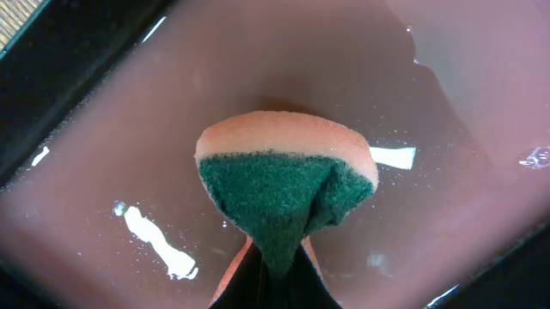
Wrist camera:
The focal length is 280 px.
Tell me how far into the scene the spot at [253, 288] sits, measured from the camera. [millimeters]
approximately 65 mm
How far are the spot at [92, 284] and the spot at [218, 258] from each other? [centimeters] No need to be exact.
approximately 6 cm
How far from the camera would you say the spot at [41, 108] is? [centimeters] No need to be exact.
approximately 10 cm
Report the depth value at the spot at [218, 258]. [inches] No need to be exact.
approximately 5 in
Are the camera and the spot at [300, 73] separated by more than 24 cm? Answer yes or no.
no
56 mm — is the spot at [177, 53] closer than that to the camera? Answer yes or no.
no
